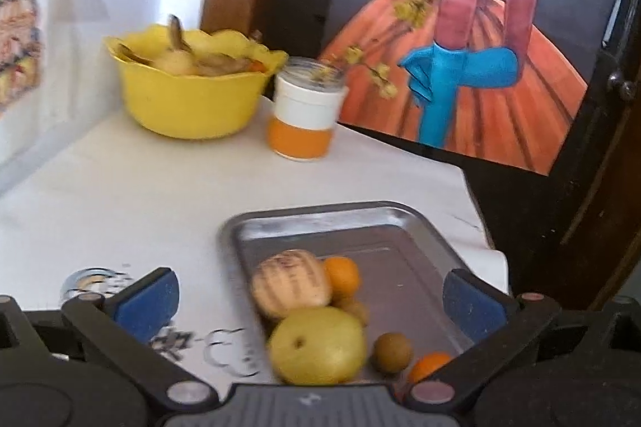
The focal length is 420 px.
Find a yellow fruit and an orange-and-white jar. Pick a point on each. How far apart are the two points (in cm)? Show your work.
Yellow fruit: at (314, 345), depth ≈ 20.9 cm
Orange-and-white jar: at (312, 90), depth ≈ 44.7 cm
Offset across the image ≈ 18.2 cm
Depth offset = 44.7 - 20.9 = 23.8 cm
Distance = √(offset across the image² + depth offset²) = √(18.2² + 23.8²) = 30.0 cm
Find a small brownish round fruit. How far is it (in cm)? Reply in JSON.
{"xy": [392, 350], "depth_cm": 25.1}
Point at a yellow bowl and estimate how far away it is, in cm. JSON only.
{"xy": [184, 108], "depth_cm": 42.3}
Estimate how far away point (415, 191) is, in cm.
49.4
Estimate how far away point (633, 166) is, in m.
0.714
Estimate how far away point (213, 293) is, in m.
0.290
